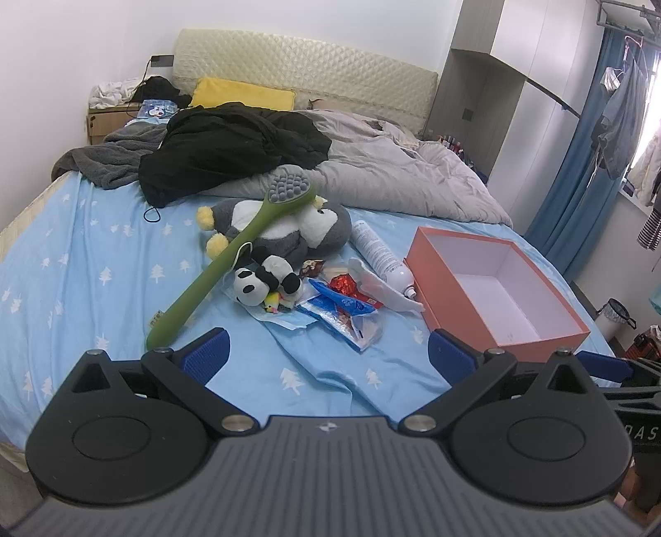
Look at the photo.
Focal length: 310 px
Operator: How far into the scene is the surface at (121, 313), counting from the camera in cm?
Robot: 42.1
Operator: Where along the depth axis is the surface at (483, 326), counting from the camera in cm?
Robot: 41.8
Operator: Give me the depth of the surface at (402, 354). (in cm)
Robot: 50.4
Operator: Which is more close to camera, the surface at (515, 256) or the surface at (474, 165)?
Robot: surface at (515, 256)
